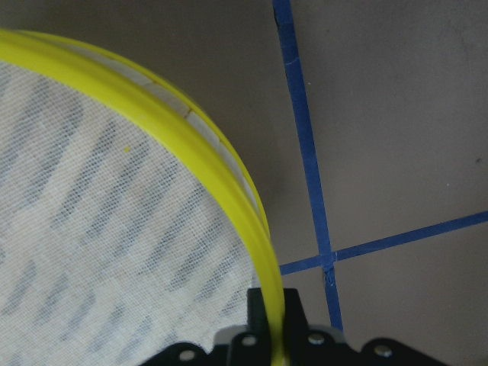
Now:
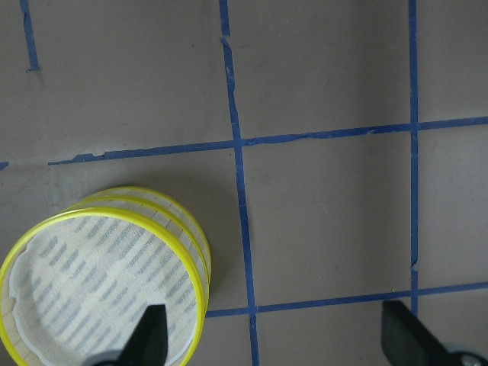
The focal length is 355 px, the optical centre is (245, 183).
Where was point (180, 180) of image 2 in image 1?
[144, 22]
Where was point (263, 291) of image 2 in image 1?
[344, 224]
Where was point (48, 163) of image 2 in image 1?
out of view
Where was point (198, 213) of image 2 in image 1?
[200, 95]
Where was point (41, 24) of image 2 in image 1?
out of view
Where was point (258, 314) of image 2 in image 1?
[337, 263]
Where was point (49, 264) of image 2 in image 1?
out of view
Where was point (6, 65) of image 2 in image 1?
out of view
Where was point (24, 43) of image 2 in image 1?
out of view
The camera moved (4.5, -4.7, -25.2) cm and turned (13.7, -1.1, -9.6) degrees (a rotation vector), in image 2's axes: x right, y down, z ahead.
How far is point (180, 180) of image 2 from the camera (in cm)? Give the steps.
Same point in image 1: (144, 22)
Lens distortion: small
Without the rotation = (144, 22) rotated by (-13.7, 1.1, 9.6) degrees = (178, 104)
Parallax in y = 104 - 180 = -76 px
Pixels from centre = 104 - 183 = -79 px
Depth = (focal length × move down - pixels from centre × move ahead) / parallax = (355 × (-4.7) - (-79) × (-25.2)) / (-76) = (-1668.5 - 1990.8) / (-76) = -3659.3 / (-76) = 48.1 cm
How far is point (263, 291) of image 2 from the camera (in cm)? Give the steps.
Same point in image 1: (344, 224)
Lens distortion: small
Without the rotation = (344, 224) rotated by (-13.7, 1.1, 9.6) degrees = (342, 333)
Parallax in x = 342 - 263 = 79 px
Pixels from centre = 342 - 245 = 97 px
Depth = (focal length × move right - pixels from centre × move ahead) / parallax = (355 × 4.5 - 97 × (-25.2)) / 79 = (1597.5 - (-2444.4)) / 79 = 4041.9 / 79 = 51.2 cm
